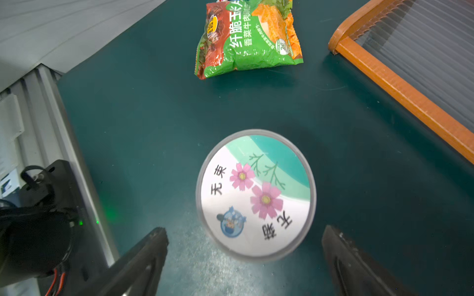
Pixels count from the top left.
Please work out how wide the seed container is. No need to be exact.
85 mm.
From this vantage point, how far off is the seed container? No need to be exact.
115 mm.
